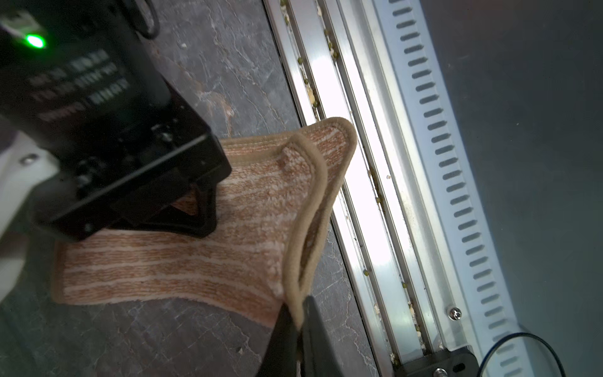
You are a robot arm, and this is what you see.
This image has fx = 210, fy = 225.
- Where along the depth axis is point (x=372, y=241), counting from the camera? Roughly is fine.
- 7 inches.
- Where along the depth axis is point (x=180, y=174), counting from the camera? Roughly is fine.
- 4 inches.
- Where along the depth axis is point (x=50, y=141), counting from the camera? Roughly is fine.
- 3 inches.
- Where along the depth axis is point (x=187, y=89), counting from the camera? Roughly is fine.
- 7 inches.
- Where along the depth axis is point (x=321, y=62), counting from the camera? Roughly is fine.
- 7 inches.
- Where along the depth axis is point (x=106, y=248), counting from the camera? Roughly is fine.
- 7 inches.
